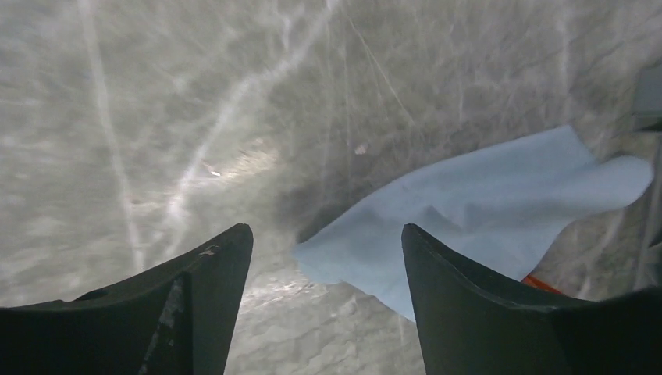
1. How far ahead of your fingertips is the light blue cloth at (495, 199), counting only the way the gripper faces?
Roughly 1.7 centimeters.
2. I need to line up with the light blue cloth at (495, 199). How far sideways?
8.1 centimeters right.
